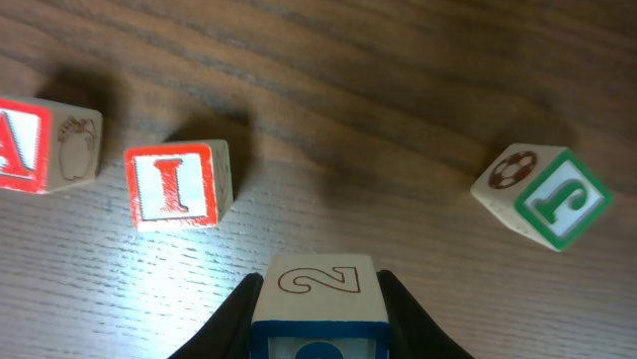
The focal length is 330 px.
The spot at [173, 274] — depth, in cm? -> 14.9 centimetres
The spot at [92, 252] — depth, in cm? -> 14.4 centimetres
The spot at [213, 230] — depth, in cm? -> 14.7 centimetres
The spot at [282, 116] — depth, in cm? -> 14.1 centimetres
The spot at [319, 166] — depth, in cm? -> 14.6 centimetres
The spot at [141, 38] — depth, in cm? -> 13.2 centimetres
